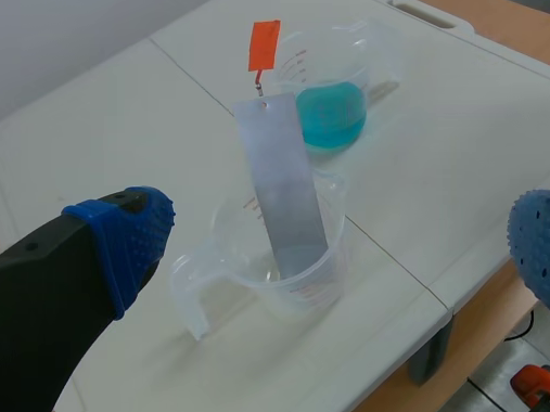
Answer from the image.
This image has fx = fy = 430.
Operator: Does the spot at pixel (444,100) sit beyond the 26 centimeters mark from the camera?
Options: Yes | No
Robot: Yes
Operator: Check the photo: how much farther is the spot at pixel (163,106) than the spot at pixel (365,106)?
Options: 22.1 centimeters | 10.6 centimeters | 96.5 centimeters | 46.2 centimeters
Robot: 10.6 centimeters
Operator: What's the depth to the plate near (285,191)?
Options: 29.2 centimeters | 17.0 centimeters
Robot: 29.2 centimeters
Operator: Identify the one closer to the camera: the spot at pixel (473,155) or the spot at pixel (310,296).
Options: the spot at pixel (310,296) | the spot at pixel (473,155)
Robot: the spot at pixel (310,296)
